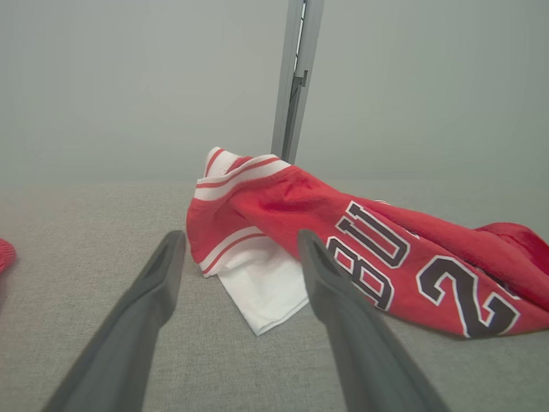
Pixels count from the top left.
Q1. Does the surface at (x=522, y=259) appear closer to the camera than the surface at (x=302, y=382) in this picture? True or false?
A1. False

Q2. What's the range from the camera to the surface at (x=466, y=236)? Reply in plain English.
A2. The surface at (x=466, y=236) sits 251 millimetres from the camera.

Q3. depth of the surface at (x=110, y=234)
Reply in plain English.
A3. The range from the camera to the surface at (x=110, y=234) is 279 millimetres.

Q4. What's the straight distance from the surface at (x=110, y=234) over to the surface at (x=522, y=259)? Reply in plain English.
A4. distance from the surface at (x=110, y=234) to the surface at (x=522, y=259) is roughly 374 millimetres

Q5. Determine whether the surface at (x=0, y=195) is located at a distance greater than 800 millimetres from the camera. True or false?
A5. False

